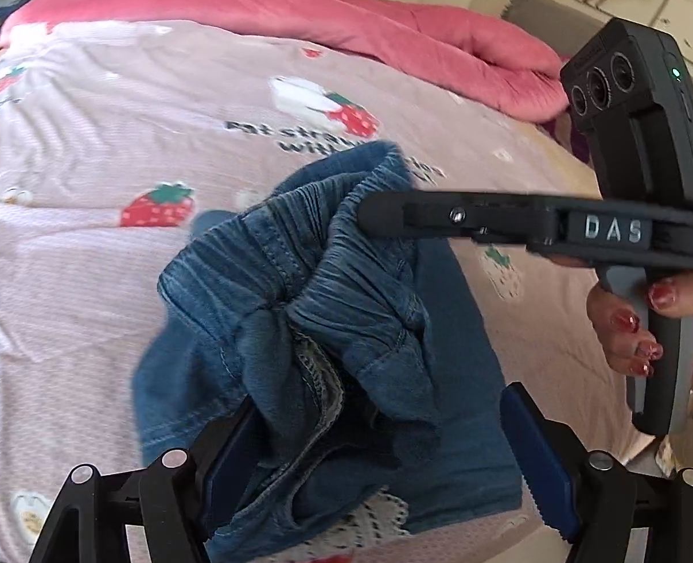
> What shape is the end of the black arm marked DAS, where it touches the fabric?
The end of the arm is rounded.
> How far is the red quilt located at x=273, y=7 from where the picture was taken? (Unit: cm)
~52.8 cm.
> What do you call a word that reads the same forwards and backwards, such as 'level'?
A palindrome
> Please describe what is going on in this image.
A bunched-up blue denim garment with a gathered waistband lies on a pale pink sheet printed with strawberries. A hand with red nail polish holds a black device labelled DAS, whose arm touches the denim from the right. Two dark gripper fingers reach in from the bottom of the view, and a brighter pink bedcover is heaped at the back.
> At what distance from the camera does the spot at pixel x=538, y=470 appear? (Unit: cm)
~7.5 cm.
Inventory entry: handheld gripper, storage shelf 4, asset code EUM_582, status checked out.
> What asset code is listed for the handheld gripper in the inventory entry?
The asset code listed for the handheld gripper is EUM_582.
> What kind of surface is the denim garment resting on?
It is resting on what looks like a bed, covered with a pale pink sheet that has a strawberry print.
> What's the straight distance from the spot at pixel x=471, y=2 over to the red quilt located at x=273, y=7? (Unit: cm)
~257.8 cm.
